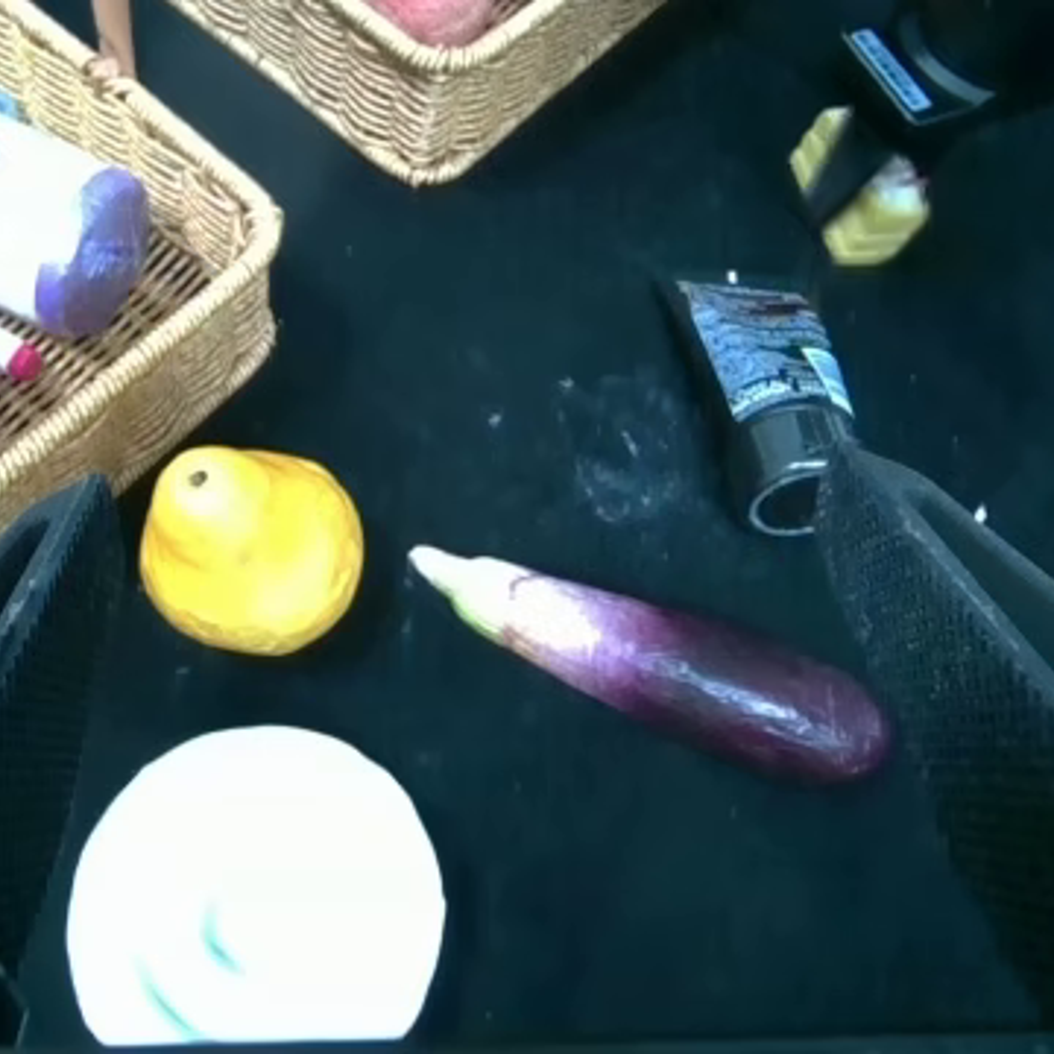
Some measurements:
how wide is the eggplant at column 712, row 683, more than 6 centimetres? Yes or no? No
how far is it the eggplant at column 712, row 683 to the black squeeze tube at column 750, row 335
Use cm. 15.2 centimetres
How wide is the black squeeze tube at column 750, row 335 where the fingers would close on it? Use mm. 51 millimetres
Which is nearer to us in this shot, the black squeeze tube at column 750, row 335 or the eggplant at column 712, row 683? The eggplant
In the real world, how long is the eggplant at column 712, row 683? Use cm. 17.1 centimetres
